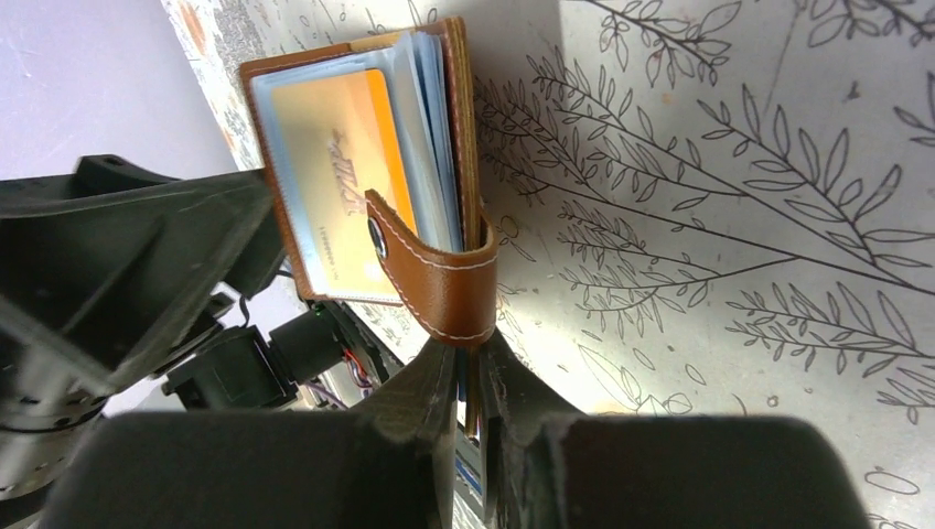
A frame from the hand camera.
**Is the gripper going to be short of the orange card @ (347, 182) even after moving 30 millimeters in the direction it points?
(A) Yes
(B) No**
A

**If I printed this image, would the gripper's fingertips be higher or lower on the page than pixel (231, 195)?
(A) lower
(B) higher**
A

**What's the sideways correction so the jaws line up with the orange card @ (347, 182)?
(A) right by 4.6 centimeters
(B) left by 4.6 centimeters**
B

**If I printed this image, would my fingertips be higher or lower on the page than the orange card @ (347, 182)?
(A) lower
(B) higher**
A

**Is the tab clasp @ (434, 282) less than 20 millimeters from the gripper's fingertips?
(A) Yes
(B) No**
B

